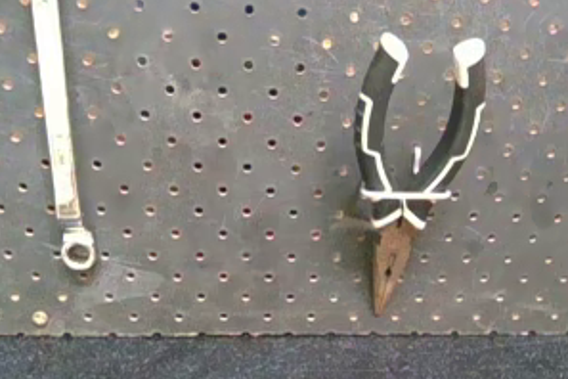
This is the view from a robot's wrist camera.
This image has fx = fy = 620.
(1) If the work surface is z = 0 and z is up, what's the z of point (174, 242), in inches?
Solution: 2.4
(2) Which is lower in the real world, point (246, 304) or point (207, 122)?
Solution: point (246, 304)
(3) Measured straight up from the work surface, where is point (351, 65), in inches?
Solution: 6.4
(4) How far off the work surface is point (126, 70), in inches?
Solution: 6.1
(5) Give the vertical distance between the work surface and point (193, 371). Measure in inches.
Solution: 0.0
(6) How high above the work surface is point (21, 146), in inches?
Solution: 4.5
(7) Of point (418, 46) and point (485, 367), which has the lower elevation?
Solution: point (485, 367)
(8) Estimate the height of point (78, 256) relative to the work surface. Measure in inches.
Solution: 2.1
